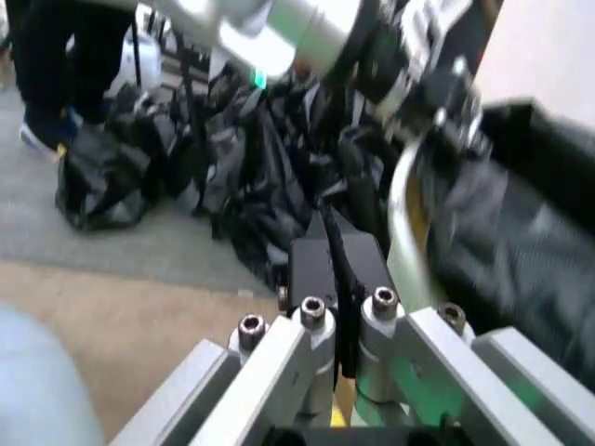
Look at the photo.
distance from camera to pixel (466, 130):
256 mm.
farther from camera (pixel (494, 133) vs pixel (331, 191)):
Pixel (331, 191).
